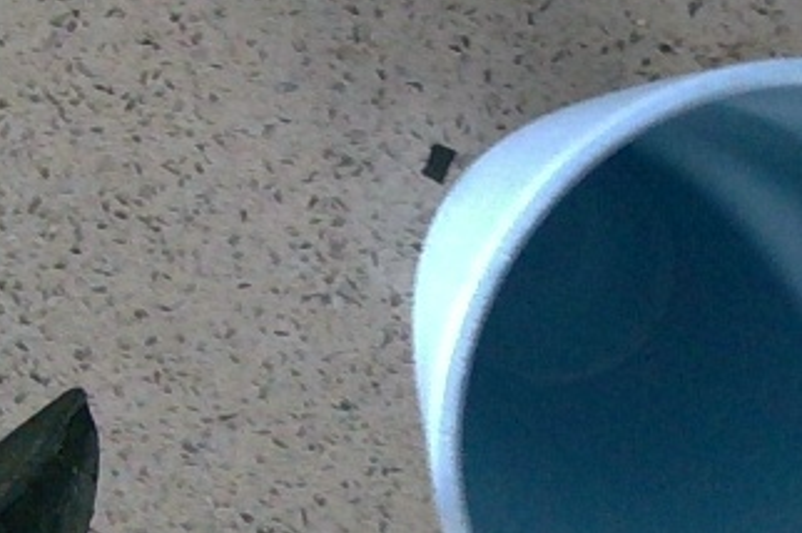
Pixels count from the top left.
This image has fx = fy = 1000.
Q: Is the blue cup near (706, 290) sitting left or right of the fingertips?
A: Right, no doubt.
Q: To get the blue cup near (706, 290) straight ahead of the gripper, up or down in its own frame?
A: You'd move down.
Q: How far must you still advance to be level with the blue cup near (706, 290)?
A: Around 8.8 cm to go.
